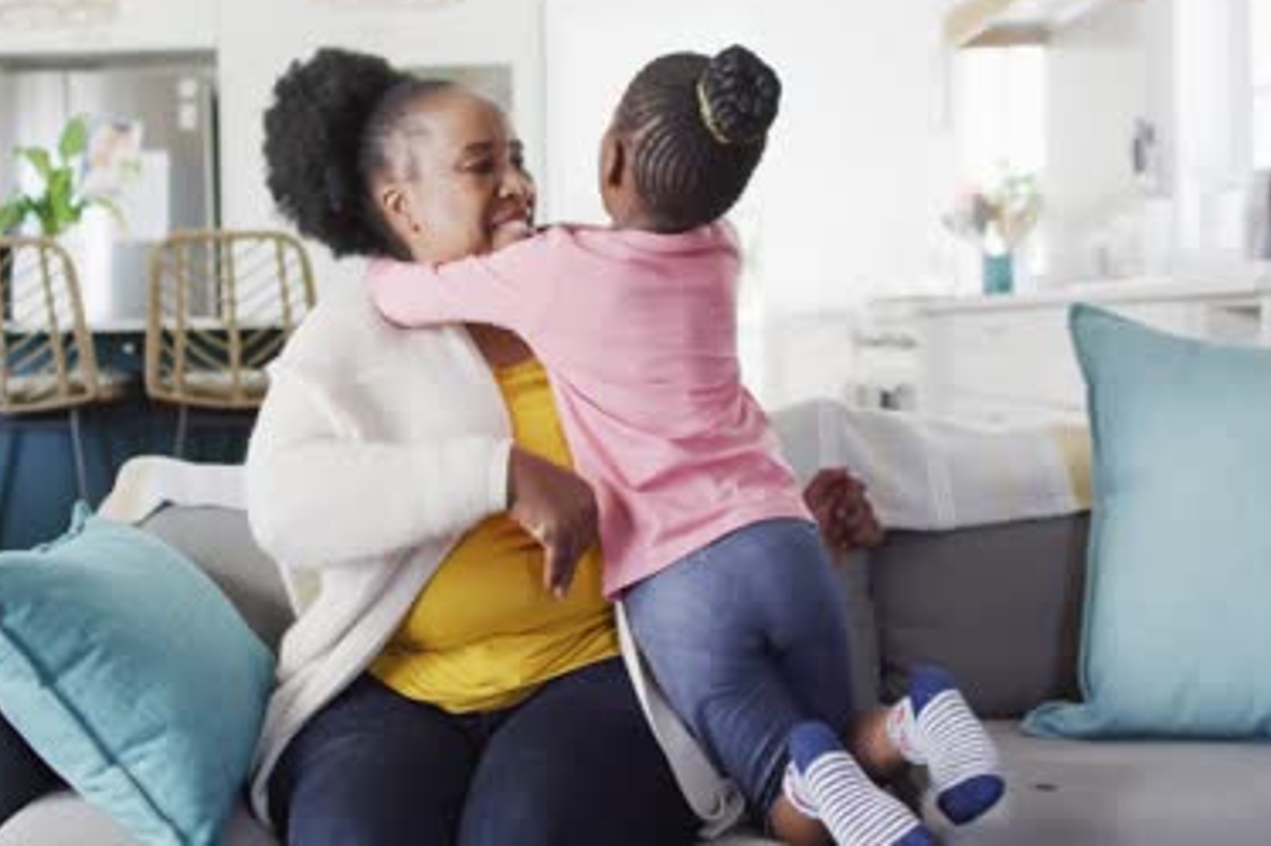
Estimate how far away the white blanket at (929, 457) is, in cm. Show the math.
Edge pixels: (785, 455), (1090, 485)
True span ~ 32.9 cm
Span in pixels = sqrt((1090 - 785)**2 + (485 - 455)**2) = 306 px
Focal length ~ 1710 px
Distance from the camera = focal length * true span / span in pixels = 1710 * 32.9 / 306 = 183.9 cm
